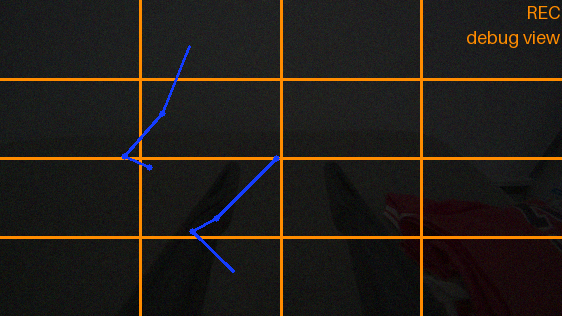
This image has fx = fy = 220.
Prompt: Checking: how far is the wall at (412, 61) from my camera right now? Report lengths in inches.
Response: 20.6 in.

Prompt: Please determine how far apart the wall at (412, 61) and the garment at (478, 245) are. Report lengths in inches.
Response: 19.9 in.

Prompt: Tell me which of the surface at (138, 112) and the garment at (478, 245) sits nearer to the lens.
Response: The garment at (478, 245).

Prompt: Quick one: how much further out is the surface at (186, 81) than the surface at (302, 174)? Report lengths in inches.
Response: 9.7 in.

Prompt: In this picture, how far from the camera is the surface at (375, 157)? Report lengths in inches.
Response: 14.0 in.

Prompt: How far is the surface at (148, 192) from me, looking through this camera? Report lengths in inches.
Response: 11.4 in.

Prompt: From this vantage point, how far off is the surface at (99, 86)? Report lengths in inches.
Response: 22.6 in.

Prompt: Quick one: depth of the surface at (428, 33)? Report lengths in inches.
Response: 19.3 in.

